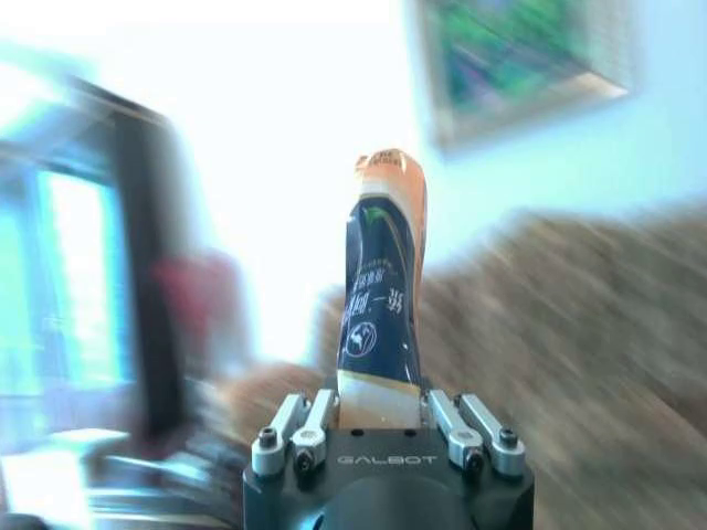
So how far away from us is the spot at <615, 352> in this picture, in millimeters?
About 804 millimeters

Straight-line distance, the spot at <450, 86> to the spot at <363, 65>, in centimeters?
About 31.4 centimeters

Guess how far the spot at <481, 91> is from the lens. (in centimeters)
About 107.2 centimeters

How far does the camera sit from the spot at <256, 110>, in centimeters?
About 146.3 centimeters

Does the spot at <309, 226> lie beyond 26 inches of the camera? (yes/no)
Yes

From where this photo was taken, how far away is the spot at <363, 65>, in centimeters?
About 124.3 centimeters

